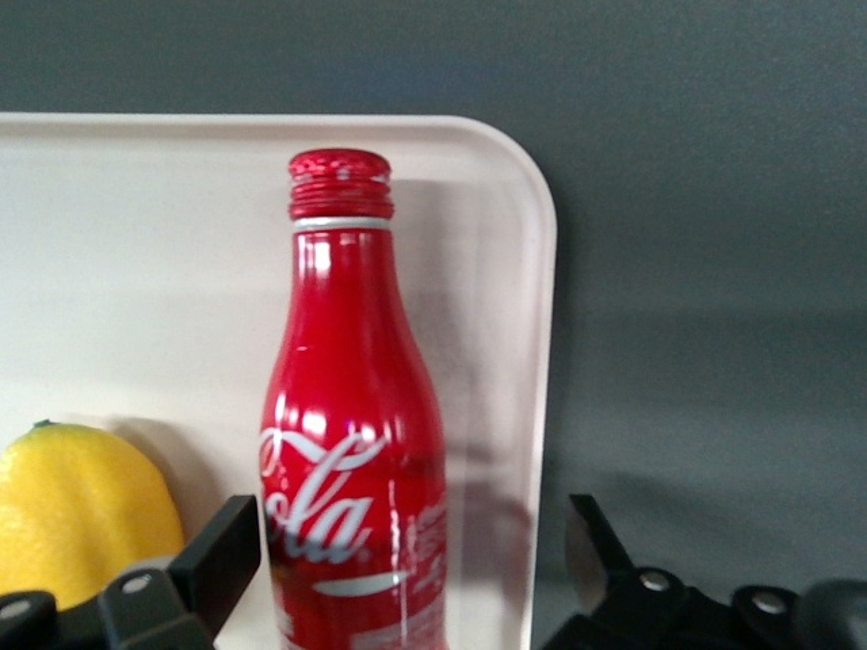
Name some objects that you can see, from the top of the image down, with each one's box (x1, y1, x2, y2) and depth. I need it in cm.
white tray: [0, 114, 555, 650], 18.4 cm
red Coca-Cola bottle: [260, 149, 446, 650], 12.4 cm
yellow lemon: [0, 421, 184, 609], 14.8 cm

